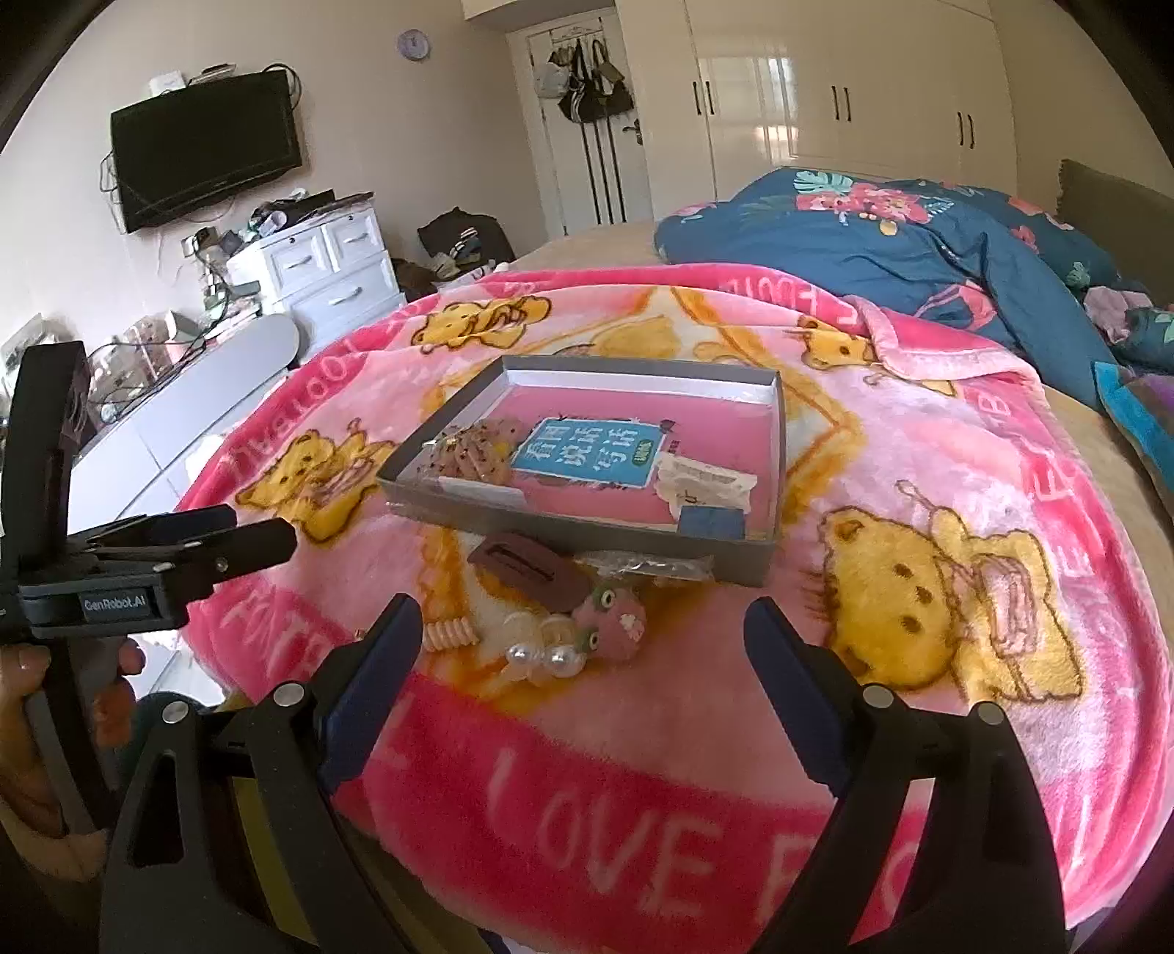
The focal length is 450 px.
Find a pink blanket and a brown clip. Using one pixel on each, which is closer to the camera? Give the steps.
Pink blanket: at (633, 806), depth ≈ 16.8 cm
Brown clip: at (519, 561), depth ≈ 28.4 cm
Depths: 16.8 < 28.4
Answer: pink blanket
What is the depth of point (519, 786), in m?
0.186
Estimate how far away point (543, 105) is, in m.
2.487
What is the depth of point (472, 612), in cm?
27.3
